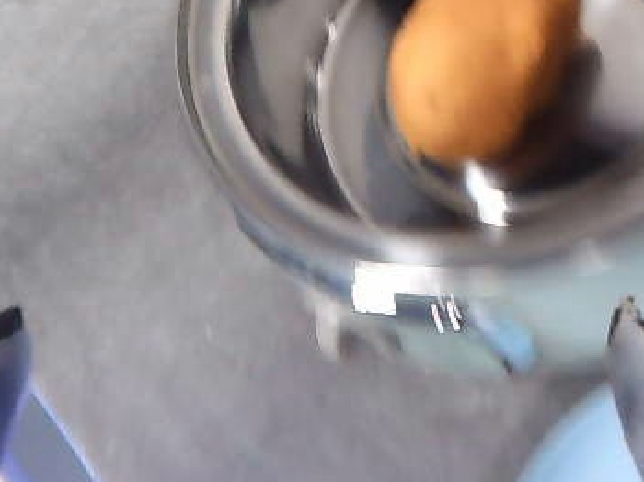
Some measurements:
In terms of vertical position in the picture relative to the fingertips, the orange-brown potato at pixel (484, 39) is further up.
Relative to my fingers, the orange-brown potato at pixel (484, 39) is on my right.
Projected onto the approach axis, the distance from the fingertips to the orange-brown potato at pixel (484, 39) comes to 0.19 metres.
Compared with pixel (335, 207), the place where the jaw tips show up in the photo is lower.
